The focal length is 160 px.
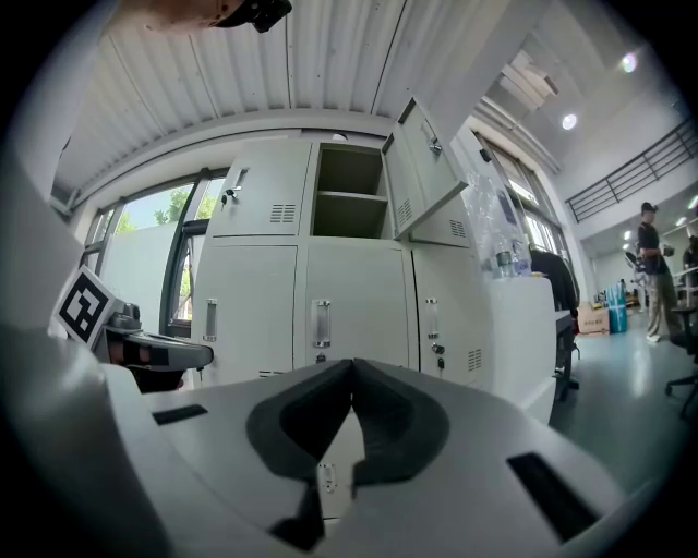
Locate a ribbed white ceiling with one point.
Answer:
(327, 65)

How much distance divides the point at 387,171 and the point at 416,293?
0.444m

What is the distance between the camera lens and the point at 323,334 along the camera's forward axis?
0.371 metres

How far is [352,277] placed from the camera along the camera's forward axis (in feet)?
1.371

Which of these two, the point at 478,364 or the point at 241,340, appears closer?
the point at 241,340

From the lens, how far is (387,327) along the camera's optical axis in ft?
1.316

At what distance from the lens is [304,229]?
17.05 inches

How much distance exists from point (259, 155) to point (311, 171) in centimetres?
22.9

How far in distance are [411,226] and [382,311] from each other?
231mm

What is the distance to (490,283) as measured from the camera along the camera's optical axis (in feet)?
1.602

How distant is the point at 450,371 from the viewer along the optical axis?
39.5cm

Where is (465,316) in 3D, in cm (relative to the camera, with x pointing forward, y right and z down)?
(44.1, 34.7, 11.5)

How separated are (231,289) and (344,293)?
0.952 ft

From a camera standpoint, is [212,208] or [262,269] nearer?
[262,269]

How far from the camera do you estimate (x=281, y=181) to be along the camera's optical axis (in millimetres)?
460

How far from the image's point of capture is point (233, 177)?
44.1 centimetres

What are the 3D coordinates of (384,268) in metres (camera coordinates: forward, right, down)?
(0.438, 0.088, -0.028)

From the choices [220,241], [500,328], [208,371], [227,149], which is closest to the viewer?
[208,371]
